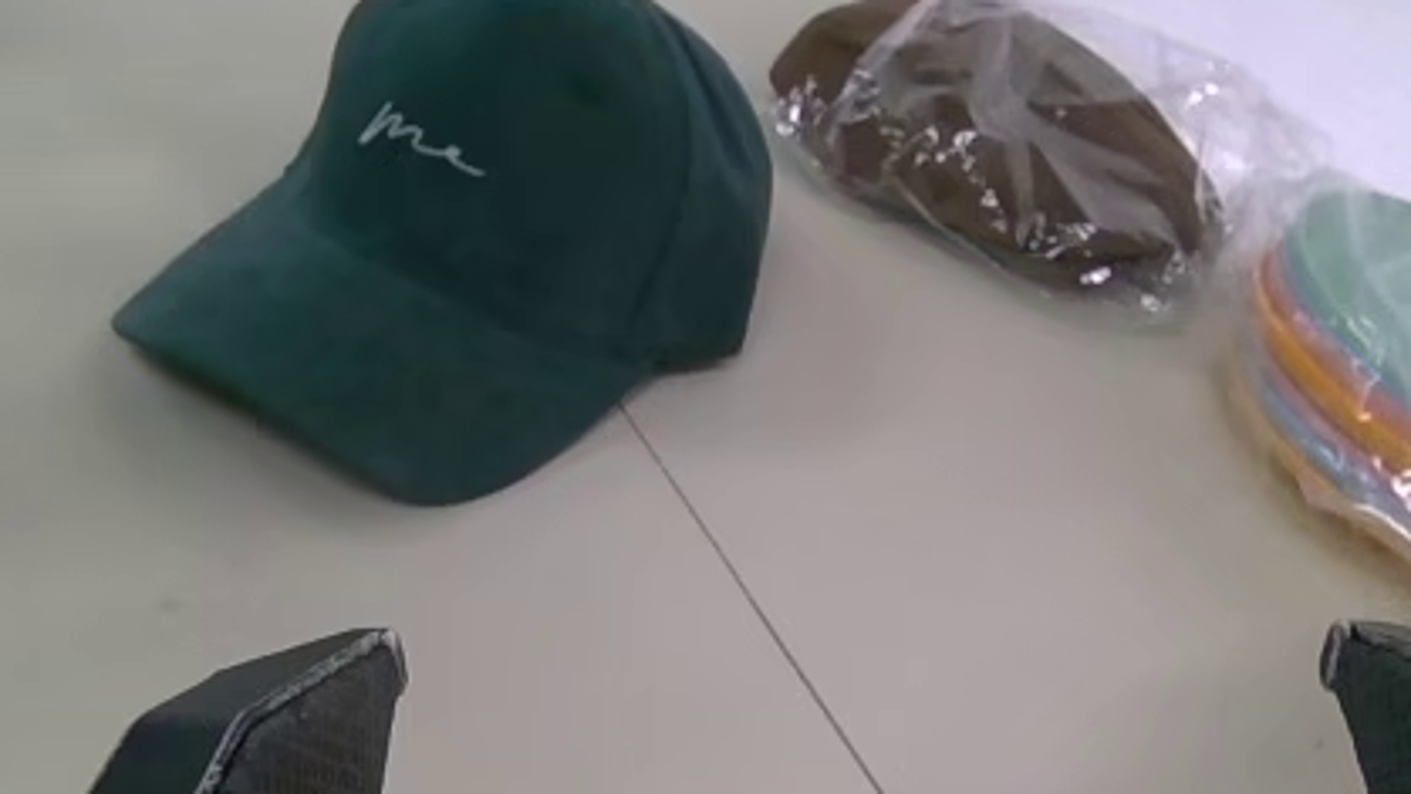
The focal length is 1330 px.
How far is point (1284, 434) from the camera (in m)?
0.54
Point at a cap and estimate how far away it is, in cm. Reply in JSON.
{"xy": [474, 211], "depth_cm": 44.4}
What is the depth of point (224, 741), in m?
0.07
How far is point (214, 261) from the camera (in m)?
0.44
